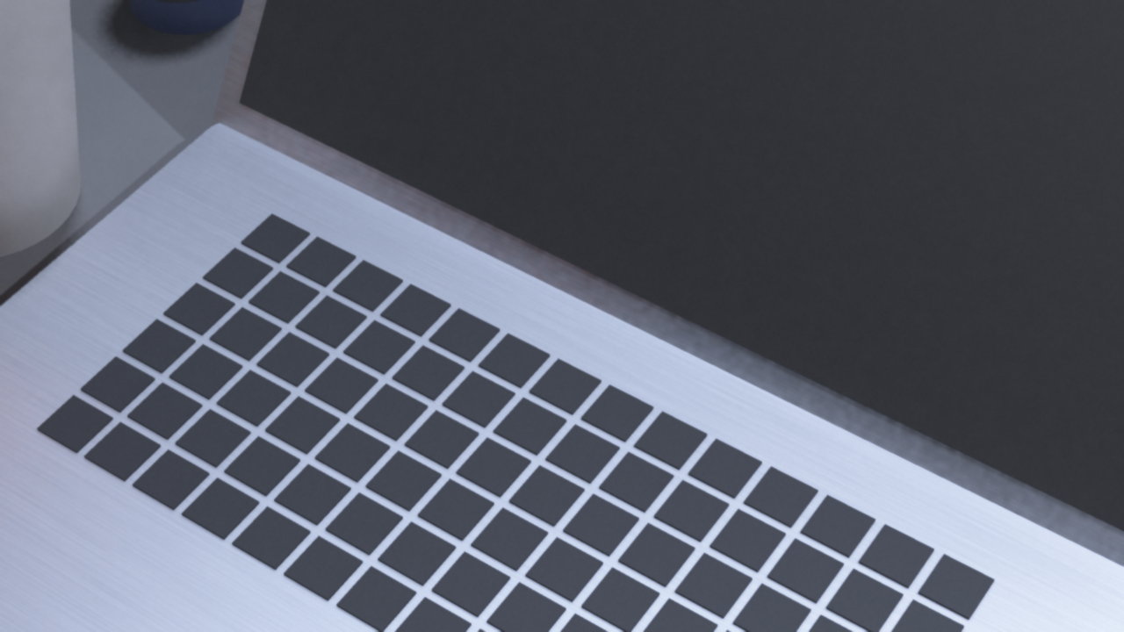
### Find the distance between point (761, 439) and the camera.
63.0 centimetres

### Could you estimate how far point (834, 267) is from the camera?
62.5 centimetres

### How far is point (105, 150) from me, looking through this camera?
73.3 centimetres

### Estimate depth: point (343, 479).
61.9 centimetres

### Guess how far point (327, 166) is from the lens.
70.6 centimetres

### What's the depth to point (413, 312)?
66.3 centimetres

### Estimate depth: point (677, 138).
64.3 centimetres

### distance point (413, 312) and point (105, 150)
14.3 centimetres

